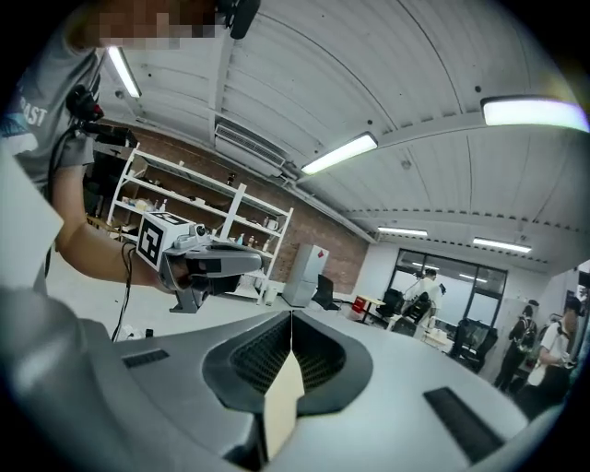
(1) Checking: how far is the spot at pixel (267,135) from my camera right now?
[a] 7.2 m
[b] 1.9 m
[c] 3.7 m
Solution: [b] 1.9 m
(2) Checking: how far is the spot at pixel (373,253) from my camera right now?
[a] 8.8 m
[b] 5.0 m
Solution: [b] 5.0 m
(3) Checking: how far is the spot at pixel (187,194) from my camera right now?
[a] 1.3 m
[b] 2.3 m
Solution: [b] 2.3 m
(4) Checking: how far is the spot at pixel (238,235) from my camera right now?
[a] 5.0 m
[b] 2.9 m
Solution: [b] 2.9 m
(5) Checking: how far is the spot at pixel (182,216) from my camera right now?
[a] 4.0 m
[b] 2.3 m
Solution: [b] 2.3 m
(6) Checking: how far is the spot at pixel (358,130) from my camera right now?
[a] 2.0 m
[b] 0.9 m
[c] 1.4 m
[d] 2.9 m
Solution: [c] 1.4 m
